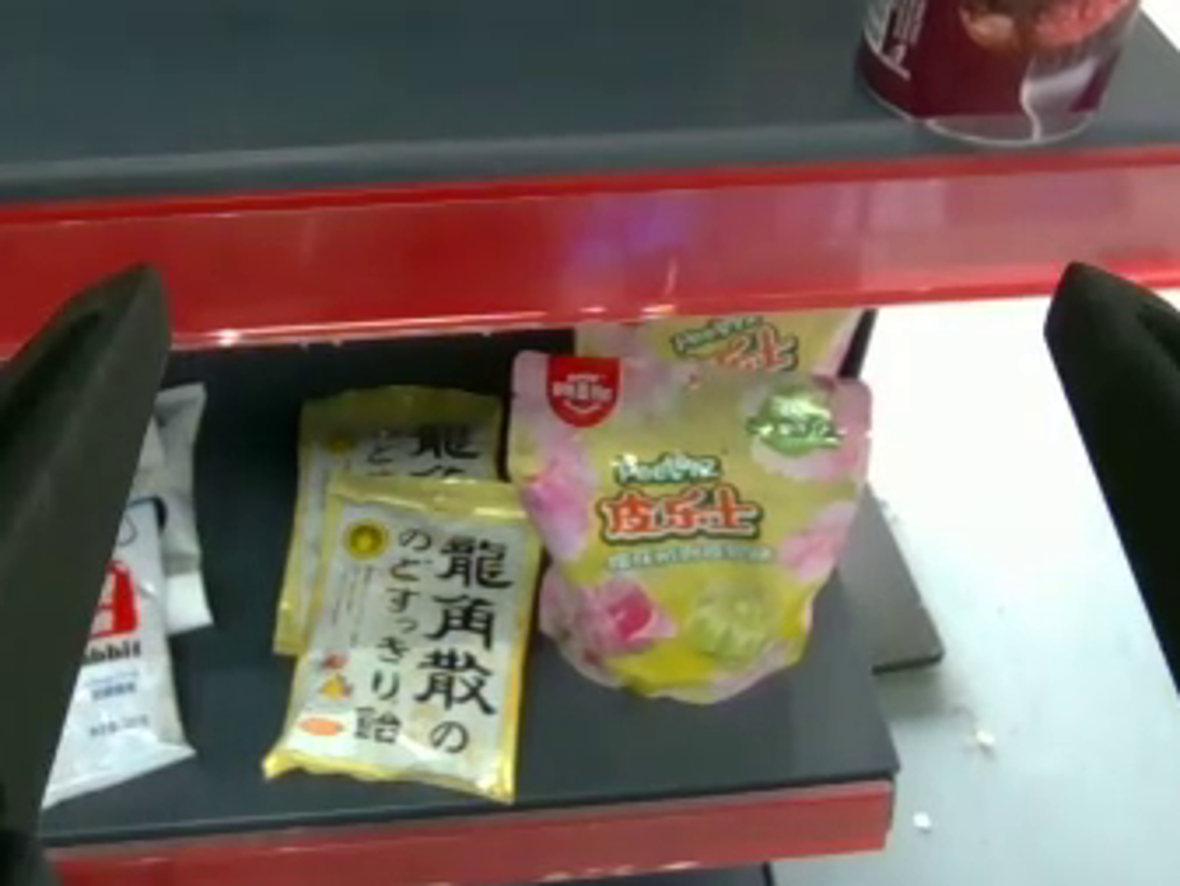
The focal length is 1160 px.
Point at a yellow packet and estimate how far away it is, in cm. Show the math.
Location: (414, 663)
Edge pixels: (388, 779), (424, 480)
Apparent size = √((424 - 388)² + (779 - 480)²) = 301 px
True size ≈ 18.4 cm
Depth = focal length · true size / apparent size = 1160 · 18.4 / 301 = 70.9 cm
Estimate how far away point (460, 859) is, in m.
0.632
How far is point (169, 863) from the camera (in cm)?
61.4
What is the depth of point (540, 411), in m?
0.576
